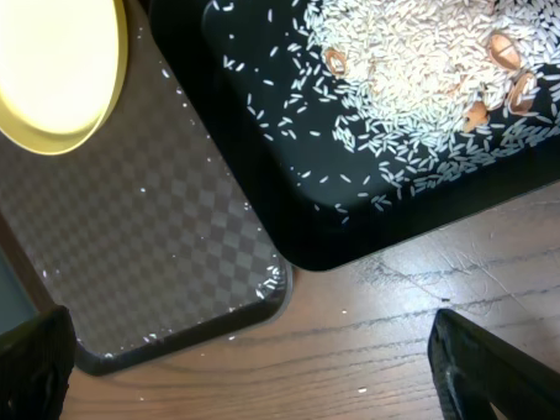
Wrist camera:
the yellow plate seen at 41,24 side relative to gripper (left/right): Left
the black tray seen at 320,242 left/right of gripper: Right
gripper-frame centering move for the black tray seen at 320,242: Right by 45 mm and down by 59 mm
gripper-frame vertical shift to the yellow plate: Up by 64 mm
